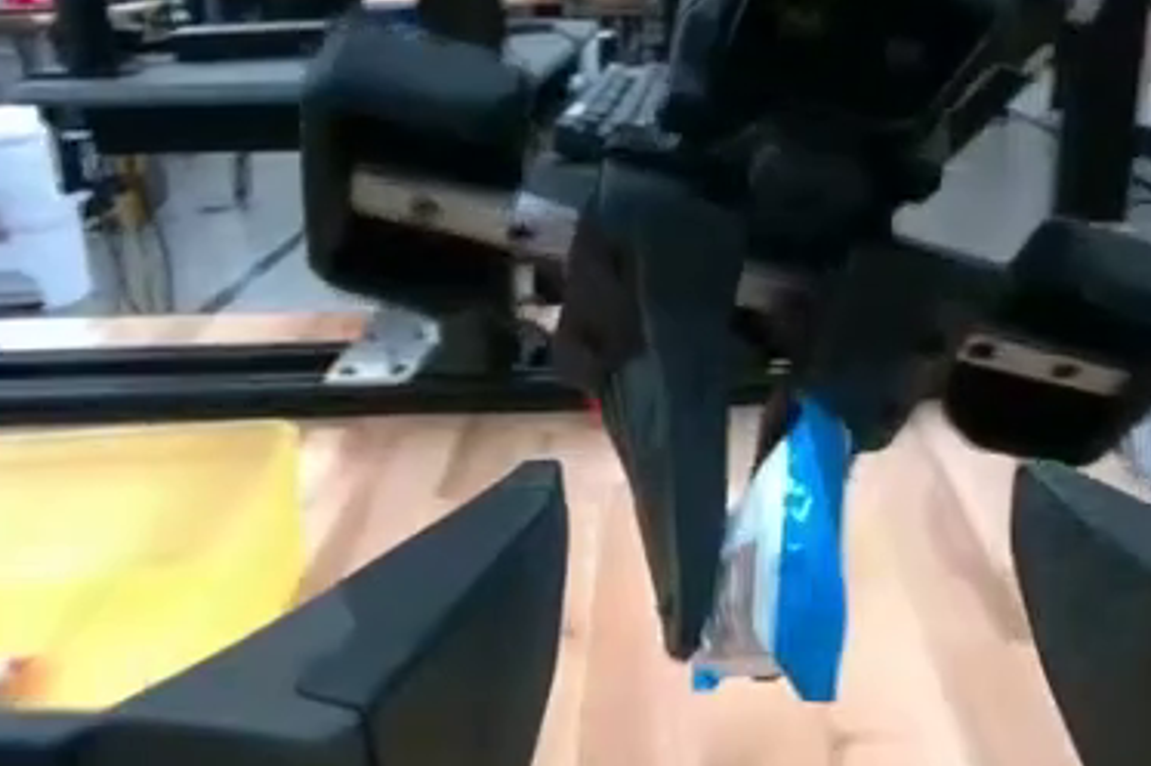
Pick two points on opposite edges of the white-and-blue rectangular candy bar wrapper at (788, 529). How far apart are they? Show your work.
Actual size ≈ 4.8 cm
Edge pixels: (764, 679), (810, 398)
Size in the image = √((810 − 764)² + (679 − 398)²) = 285 px
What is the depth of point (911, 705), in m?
0.36
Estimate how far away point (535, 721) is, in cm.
9.4
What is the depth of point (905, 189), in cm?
20.2
